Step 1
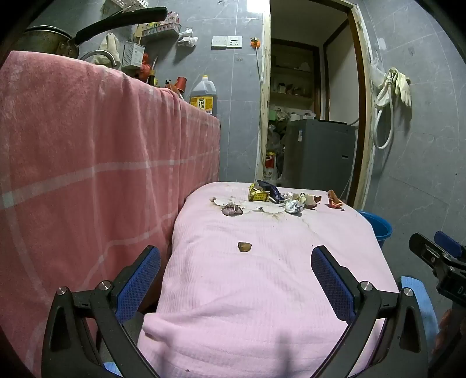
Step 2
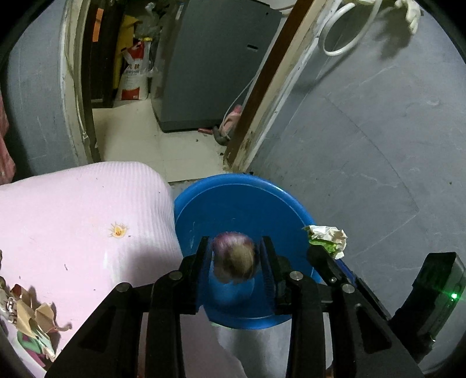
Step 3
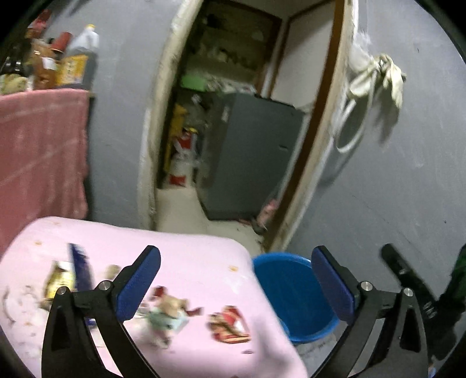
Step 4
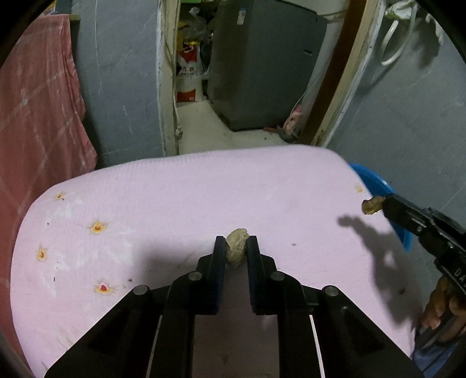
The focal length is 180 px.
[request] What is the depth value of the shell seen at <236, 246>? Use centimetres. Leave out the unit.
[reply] 11
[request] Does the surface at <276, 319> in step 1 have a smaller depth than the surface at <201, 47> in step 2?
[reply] yes
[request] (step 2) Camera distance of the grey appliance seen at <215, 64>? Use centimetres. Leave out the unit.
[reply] 71
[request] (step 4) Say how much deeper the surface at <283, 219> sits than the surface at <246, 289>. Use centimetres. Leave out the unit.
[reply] 4
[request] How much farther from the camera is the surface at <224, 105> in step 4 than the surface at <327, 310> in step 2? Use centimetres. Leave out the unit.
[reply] 94
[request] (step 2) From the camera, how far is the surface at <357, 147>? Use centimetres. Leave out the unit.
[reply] 48
